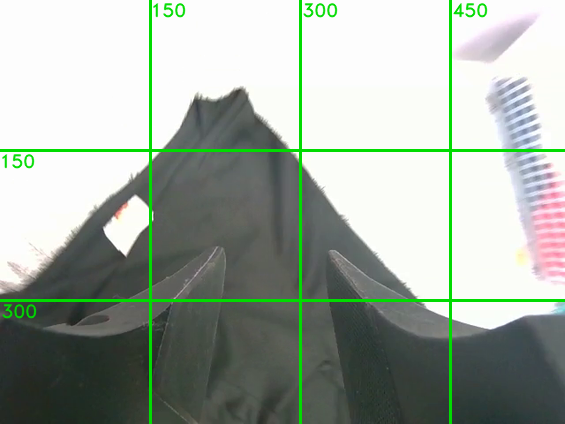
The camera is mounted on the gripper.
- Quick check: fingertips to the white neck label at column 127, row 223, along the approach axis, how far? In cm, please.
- around 6.0 centimetres
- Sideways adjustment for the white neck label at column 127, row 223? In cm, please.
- left by 9.7 centimetres
